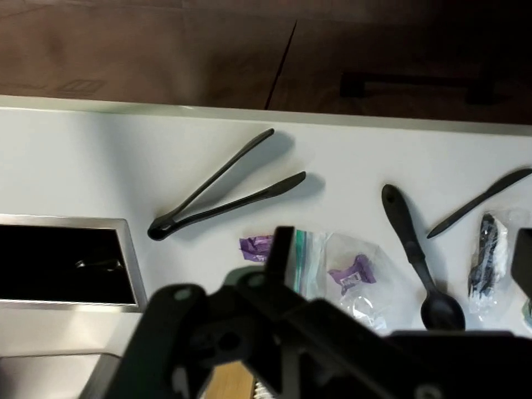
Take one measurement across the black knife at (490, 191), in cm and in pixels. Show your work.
Physical size ≈ 14.6 cm
Edge pixels: (430, 231), (528, 168)
Size in pixels = √((528 − 430)² + (231 − 168)²) = 117 px
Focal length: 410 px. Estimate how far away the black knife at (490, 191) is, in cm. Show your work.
Distance from the camera = focal length × physical size ÷ size in pixels = 410 × 14.6 ÷ 117 = 51.2 cm
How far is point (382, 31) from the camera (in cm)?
80.1
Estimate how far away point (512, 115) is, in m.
0.537
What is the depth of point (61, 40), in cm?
73.9
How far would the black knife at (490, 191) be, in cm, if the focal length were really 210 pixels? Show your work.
Distance from the camera = focal length × physical size ÷ size in pixels = 210 × 14.6 ÷ 117 = 26.2 cm
